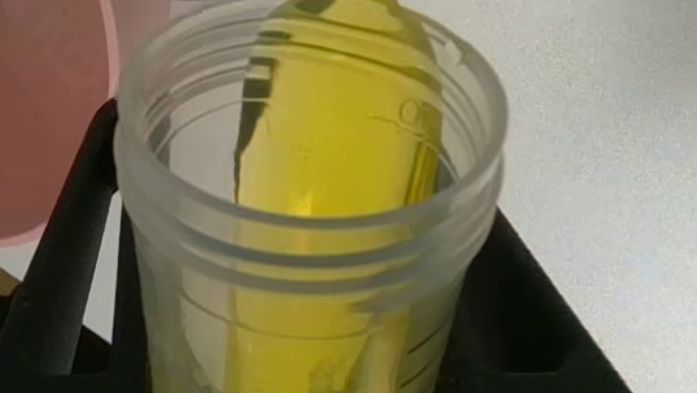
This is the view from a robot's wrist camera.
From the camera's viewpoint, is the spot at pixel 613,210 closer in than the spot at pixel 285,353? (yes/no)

No.

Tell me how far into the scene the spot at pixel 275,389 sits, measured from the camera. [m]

0.086m.

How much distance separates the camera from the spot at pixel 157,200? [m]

0.082m.

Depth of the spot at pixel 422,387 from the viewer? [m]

0.091m.

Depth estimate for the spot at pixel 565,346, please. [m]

0.085m.

